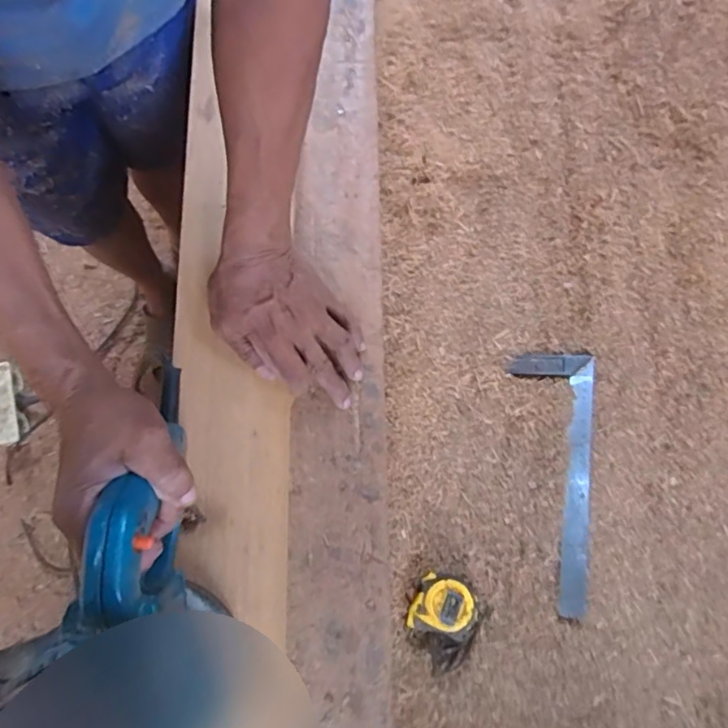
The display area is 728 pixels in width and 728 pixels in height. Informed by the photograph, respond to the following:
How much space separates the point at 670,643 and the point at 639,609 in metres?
0.048

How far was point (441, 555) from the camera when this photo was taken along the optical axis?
2.210 feet

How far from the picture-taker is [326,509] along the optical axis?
0.530m

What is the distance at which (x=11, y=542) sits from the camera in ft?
3.421

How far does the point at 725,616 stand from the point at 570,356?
1.092ft

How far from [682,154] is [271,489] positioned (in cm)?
67.7

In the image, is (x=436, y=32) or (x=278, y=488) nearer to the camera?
(x=278, y=488)

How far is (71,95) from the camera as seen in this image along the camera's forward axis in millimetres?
553

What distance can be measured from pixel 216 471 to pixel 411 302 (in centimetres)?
36.4

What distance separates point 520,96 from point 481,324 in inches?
13.14

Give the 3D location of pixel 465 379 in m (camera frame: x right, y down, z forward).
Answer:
(0.131, 0.019, 0.737)

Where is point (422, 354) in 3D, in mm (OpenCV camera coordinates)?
(74, -12, 730)

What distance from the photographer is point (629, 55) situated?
30.45 inches

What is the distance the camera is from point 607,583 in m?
0.633

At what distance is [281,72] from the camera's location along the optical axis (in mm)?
388

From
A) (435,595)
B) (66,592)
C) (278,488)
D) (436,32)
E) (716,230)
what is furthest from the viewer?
(66,592)

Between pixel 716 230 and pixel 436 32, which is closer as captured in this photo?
pixel 716 230

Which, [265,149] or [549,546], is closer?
[265,149]

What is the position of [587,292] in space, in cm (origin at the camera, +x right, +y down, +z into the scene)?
(28.5, -9.0, 72.6)

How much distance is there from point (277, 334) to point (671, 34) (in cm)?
68.8

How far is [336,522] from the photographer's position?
0.527m

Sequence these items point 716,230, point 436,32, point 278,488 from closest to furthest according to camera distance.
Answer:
point 278,488 → point 716,230 → point 436,32

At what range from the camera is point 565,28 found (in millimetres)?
820
